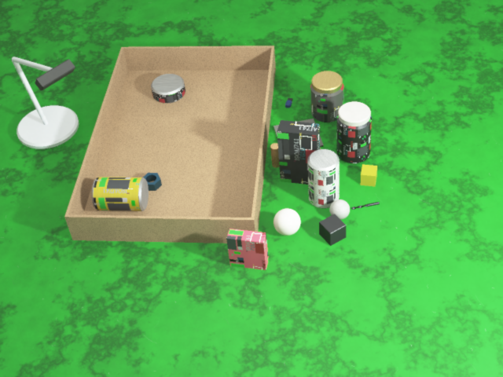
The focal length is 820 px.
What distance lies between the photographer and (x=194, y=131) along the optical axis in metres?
1.99

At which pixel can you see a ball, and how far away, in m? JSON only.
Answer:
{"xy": [287, 221], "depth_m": 1.696}

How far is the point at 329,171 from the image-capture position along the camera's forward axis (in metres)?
1.70

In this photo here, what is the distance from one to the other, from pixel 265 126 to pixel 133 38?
61.2 cm

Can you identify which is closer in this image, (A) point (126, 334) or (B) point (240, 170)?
(A) point (126, 334)

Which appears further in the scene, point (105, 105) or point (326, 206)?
point (105, 105)

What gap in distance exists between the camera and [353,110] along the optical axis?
1.81 m

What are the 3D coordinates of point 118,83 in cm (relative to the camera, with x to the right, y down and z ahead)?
(-34.0, -26.7, 208.6)

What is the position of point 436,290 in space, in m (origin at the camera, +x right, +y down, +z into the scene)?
(0.364, 0.200, 1.608)

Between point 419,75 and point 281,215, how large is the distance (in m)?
0.63

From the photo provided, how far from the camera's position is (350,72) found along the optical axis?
210.9cm

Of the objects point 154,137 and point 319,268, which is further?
point 154,137

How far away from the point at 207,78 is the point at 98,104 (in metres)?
0.29

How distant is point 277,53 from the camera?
2189 mm

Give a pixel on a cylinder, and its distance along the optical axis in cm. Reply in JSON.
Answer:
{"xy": [274, 155], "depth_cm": 185.4}

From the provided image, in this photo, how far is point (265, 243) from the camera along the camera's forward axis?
1633 mm

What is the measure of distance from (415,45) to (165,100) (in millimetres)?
680

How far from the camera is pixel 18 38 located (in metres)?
2.33

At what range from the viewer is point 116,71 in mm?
2071
